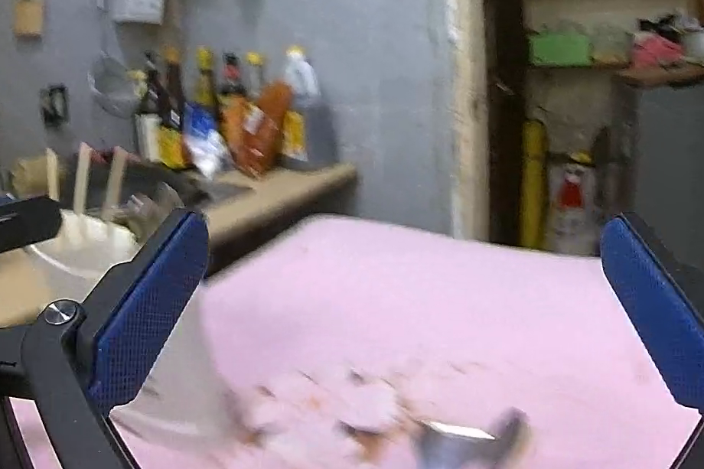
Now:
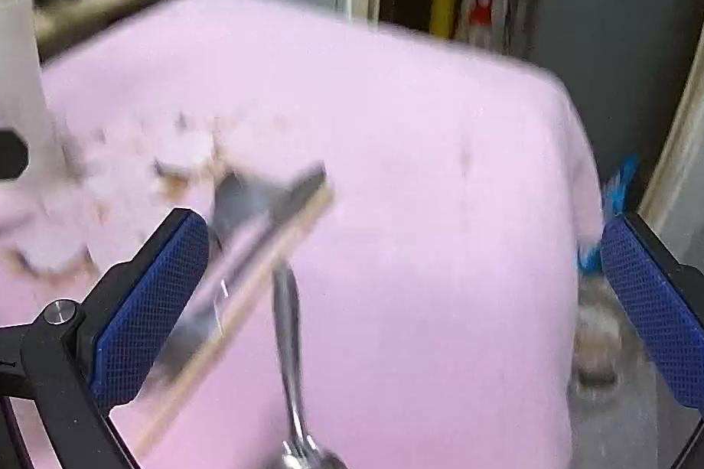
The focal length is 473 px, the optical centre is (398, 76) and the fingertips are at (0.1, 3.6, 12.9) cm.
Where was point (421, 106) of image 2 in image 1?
[586, 332]
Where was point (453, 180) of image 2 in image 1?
[637, 399]
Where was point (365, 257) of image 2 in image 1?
out of view
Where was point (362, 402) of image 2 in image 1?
out of view
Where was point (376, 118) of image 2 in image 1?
[549, 352]
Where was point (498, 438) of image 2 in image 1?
out of view
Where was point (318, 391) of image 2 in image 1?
out of view
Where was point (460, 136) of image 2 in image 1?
[630, 355]
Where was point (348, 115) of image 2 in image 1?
[522, 353]
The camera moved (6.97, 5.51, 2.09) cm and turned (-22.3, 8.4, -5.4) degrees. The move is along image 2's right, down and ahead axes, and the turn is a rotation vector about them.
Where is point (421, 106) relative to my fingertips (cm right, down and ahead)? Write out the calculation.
Match in image 1: (586, 332)
Lens distortion: too large to triangulate
Depth by eye ~ 38.6 cm
Right of the camera = (x - centre x) * depth / focal length = (421 - 398) * 38.6 / 473 = 1.9 cm
Down from the camera = (y - centre y) * depth / focal length = (106 - 76) * 38.6 / 473 = 2.4 cm
From the fingertips = (right, down, depth) - fingertips = (1.9, 2.4, 38.6) - (0.1, 3.6, 12.9) = (1.8, -1.2, 25.7) cm
If I closed now, would that point be between the fingertips? no
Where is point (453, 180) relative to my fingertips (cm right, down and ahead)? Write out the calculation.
Match in image 1: (637, 399)
Lens distortion: too large to triangulate
Depth by eye ~ 30.1 cm
Right of the camera = (x - centre x) * depth / focal length = (453 - 398) * 30.1 / 473 = 3.5 cm
Down from the camera = (y - centre y) * depth / focal length = (180 - 76) * 30.1 / 473 = 6.6 cm
From the fingertips = (right, down, depth) - fingertips = (3.5, 6.6, 30.1) - (0.1, 3.6, 12.9) = (3.4, 3.0, 17.2) cm
If I closed now, would that point be between the fingertips? no
